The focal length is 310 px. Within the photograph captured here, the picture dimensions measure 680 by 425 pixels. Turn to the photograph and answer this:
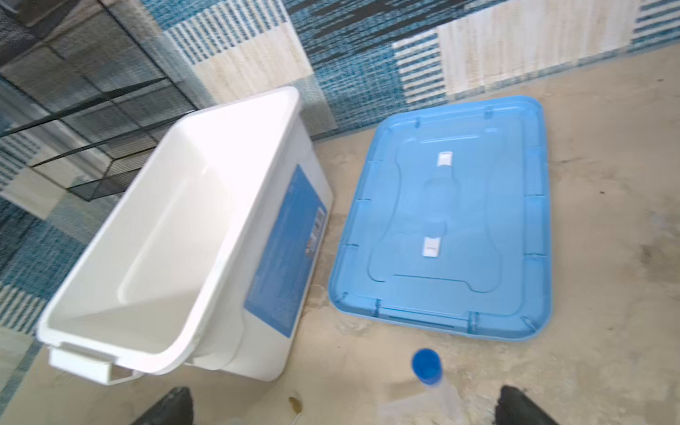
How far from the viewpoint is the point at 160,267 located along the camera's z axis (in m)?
0.44

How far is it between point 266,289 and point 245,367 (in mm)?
76

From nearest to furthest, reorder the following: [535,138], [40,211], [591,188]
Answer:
1. [591,188]
2. [535,138]
3. [40,211]

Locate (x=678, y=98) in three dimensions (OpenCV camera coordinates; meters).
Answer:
(0.405, -0.127, 0.374)

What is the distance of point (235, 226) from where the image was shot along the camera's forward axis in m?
0.29

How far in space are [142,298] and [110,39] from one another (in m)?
0.44

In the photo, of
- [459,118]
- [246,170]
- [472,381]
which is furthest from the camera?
[246,170]

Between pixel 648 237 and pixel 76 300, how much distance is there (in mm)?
611

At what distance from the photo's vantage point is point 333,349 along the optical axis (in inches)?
14.42

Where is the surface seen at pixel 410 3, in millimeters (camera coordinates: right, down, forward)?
(102, -281, 467)

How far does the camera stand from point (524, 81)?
50.5 cm

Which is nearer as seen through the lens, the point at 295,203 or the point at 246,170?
the point at 295,203

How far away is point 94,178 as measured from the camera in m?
0.80

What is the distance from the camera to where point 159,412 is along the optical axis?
79 millimetres

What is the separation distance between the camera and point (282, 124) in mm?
358

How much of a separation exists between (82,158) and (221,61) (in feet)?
1.53

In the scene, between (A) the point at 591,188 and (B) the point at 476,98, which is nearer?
(A) the point at 591,188

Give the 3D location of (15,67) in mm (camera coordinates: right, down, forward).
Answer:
(-626, -260, 629)

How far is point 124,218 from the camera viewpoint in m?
0.41

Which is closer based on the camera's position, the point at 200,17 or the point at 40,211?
the point at 200,17

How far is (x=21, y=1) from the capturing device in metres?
0.49

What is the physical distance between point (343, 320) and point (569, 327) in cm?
23.5

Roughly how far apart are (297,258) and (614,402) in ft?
1.08
